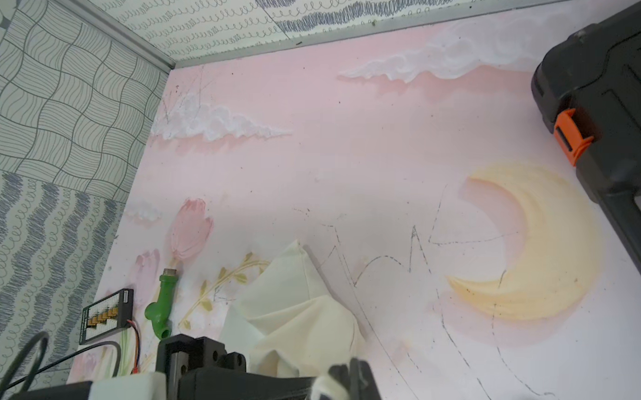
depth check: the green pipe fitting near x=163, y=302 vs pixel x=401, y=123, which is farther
the green pipe fitting near x=163, y=302
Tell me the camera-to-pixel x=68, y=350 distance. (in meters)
0.732 m
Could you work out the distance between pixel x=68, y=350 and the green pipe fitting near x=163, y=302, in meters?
0.370 m
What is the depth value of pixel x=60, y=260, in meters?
0.705 m
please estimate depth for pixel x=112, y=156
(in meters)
0.768 m
